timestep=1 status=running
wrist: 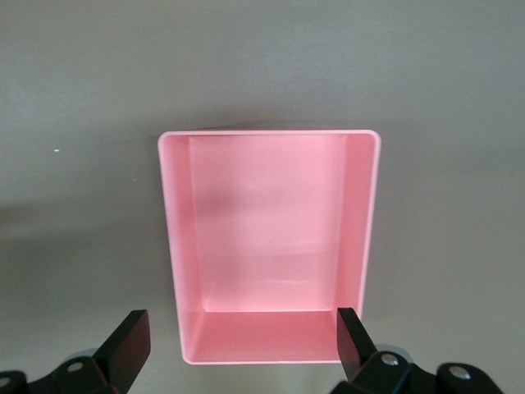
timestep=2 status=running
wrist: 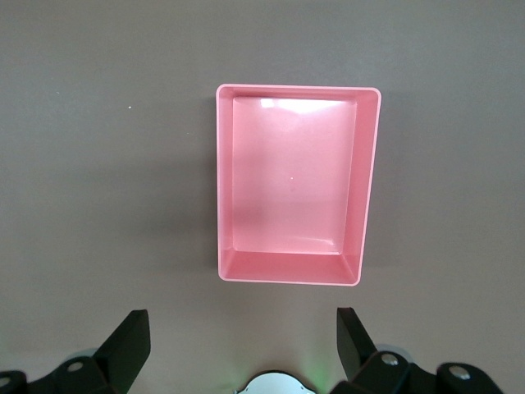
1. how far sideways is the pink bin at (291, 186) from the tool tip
Right 66 mm.
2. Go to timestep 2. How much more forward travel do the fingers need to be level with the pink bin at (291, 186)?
442 mm.
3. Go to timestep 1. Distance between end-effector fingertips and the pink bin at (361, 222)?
266 mm.
